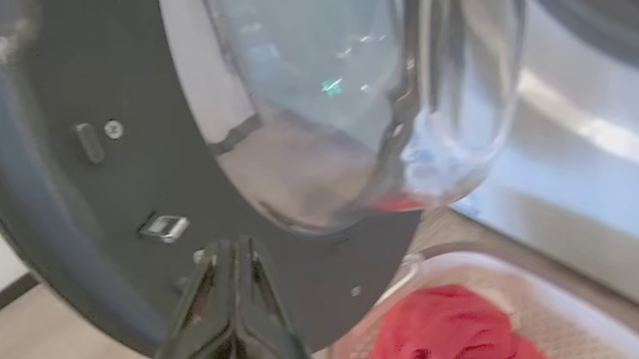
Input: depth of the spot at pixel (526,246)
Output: 741 mm.
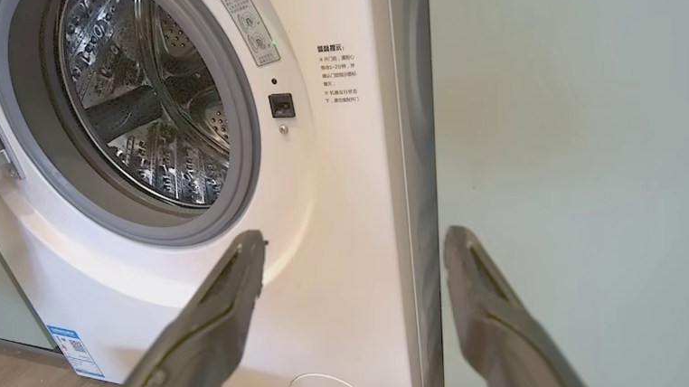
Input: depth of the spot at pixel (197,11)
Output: 383 mm.
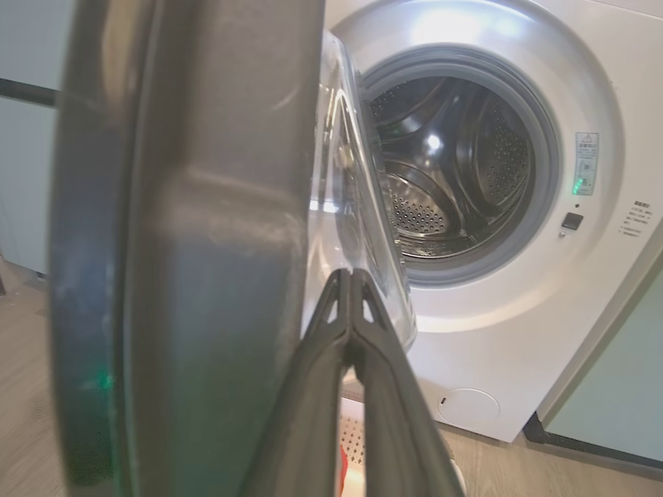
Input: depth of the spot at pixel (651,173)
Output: 372 mm.
